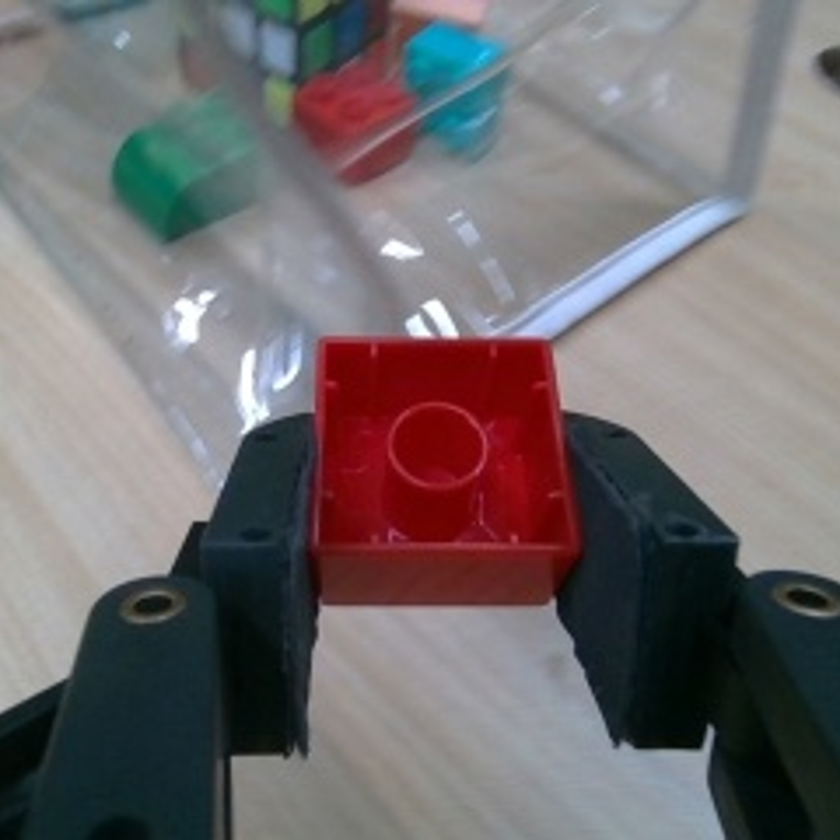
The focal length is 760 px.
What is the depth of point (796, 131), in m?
0.289
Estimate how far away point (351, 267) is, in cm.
23.2
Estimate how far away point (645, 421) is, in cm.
20.2
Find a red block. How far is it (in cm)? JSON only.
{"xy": [351, 99], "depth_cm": 24.7}
